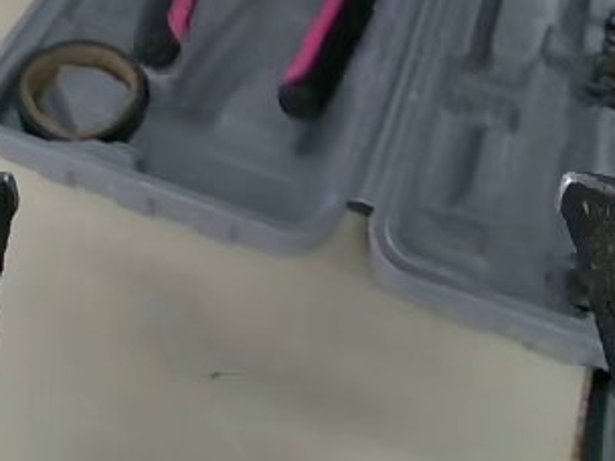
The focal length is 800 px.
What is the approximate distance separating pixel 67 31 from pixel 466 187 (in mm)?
140

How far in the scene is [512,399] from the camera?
22.5 cm

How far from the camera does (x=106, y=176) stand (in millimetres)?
225

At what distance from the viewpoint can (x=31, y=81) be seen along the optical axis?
240mm

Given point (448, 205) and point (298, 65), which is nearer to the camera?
point (298, 65)

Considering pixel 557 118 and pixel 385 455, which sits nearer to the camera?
pixel 385 455

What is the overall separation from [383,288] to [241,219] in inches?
1.81

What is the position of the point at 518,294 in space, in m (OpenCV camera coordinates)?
(0.059, 0.017, 0.237)

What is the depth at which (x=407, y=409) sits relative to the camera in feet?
0.72

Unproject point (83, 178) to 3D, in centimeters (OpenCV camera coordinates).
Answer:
(-6.6, -1.5, 22.8)

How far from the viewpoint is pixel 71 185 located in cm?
23.2

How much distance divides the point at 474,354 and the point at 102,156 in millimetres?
119

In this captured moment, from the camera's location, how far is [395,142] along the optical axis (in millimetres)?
243

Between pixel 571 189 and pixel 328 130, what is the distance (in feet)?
0.50

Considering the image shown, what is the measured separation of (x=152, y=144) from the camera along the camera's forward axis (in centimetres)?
24.1

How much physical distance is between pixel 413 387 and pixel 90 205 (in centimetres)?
10.5

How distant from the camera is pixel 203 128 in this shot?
0.25 meters

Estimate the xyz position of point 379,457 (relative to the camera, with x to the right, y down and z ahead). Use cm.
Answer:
(1.7, 5.7, 21.1)

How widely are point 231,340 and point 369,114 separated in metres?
0.09

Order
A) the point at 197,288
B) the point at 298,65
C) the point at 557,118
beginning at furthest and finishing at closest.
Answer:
the point at 557,118 > the point at 197,288 > the point at 298,65

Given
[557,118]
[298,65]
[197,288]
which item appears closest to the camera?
[298,65]

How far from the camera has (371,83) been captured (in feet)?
0.86

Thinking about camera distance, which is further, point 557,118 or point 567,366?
point 557,118
